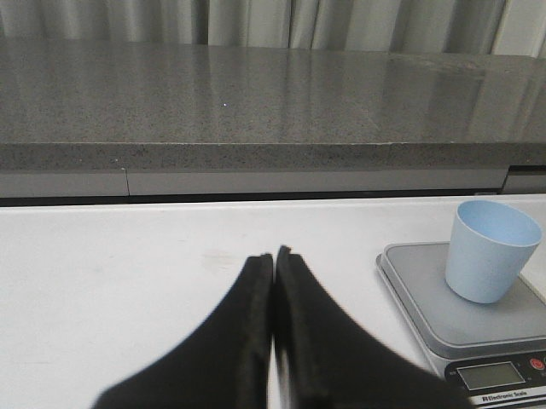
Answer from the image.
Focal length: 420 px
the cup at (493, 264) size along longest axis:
10 cm
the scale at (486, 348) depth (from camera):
37 cm
